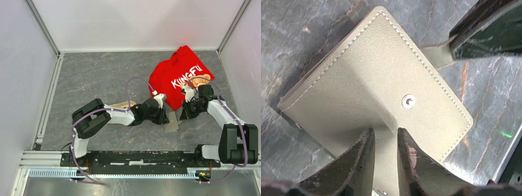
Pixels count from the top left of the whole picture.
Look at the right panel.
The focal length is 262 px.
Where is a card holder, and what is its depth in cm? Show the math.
Position in the image: (368, 85)
Edge pixels: (335, 156), (430, 63)
Span in the image = √((430 − 335)² + (156 − 63)²) = 133 px
True span ≈ 7.6 cm
Depth = focal length × true span ÷ span in the image = 262 × 7.6 ÷ 133 = 15.0 cm
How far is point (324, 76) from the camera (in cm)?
12.9
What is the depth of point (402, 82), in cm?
14.8
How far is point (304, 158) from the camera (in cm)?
14.8
